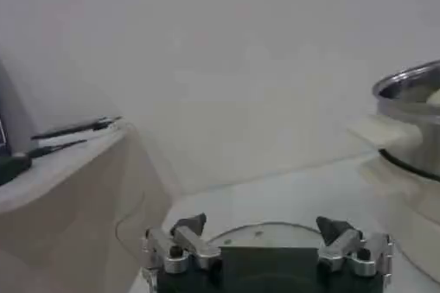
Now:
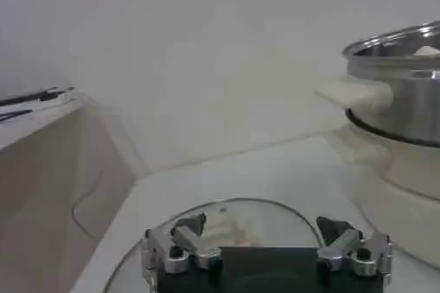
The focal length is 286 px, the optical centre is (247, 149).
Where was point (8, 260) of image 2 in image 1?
[57, 273]
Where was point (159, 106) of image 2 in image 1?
[195, 133]
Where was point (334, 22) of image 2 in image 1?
[362, 51]
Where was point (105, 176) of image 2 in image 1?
[144, 197]
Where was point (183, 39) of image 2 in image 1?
[218, 71]
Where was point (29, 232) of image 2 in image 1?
[76, 248]
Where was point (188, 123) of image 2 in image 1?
[221, 148]
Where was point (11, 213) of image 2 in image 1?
[62, 230]
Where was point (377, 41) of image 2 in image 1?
[405, 74]
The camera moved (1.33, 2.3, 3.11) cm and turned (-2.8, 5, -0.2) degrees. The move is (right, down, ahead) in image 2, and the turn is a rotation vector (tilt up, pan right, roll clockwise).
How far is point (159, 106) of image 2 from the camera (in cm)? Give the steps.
Same point in image 1: (195, 133)
Lens distortion: small
Corrected for the turn = (195, 133) rotated by (2.8, -5, 0.2) degrees = (169, 118)
Disparity in y = 118 - 106 = 12 px
Pixels from centre = 118 - 149 = -31 px
Depth = (focal length × move down - pixels from centre × move ahead) / disparity = (286 × 2.3 - (-31) × 3.11) / 12 = (657.8 - (-96.41)) / 12 = 754.21 / 12 = 62.9 cm
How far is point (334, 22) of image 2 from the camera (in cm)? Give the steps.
Same point in image 1: (362, 51)
Lens distortion: small
Corrected for the turn = (362, 51) rotated by (2.8, -5, 0.2) degrees = (336, 39)
Disparity in y = 39 - 22 = 17 px
Pixels from centre = 39 - 149 = -110 px
Depth = (focal length × move down - pixels from centre × move ahead) / disparity = (286 × 2.3 - (-110) × 3.11) / 17 = (657.8 - (-342.1)) / 17 = 999.9 / 17 = 58.8 cm
